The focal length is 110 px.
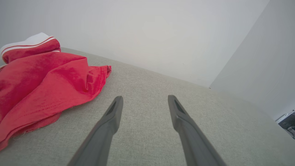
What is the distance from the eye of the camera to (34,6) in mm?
478

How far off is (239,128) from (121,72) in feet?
1.314

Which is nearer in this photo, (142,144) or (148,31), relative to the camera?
(142,144)

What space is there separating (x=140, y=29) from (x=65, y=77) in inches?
17.76

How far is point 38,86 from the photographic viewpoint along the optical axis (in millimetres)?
183

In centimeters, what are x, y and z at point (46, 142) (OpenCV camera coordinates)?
(-15.5, 9.8, 16.6)

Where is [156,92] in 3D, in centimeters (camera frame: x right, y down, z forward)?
(2.9, 4.0, 33.9)

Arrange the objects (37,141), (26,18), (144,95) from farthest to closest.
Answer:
(26,18), (144,95), (37,141)

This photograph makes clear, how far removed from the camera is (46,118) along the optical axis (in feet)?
0.582

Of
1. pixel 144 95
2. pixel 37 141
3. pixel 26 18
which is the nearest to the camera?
pixel 37 141

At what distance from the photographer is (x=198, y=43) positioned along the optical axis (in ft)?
2.074

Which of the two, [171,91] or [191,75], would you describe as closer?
[171,91]

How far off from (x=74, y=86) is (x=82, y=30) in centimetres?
44.4

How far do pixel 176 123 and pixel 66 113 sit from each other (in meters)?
0.218

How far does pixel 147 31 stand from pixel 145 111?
0.450 m

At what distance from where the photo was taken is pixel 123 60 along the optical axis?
0.648 m

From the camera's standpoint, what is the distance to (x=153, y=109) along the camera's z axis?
27.8 cm

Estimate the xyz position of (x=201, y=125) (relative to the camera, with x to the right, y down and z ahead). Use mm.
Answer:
(138, 118, 282)

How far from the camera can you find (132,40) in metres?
0.600

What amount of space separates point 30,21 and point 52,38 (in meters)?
0.443

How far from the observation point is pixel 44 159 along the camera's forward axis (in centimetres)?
15.1

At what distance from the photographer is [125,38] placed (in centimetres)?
59.1
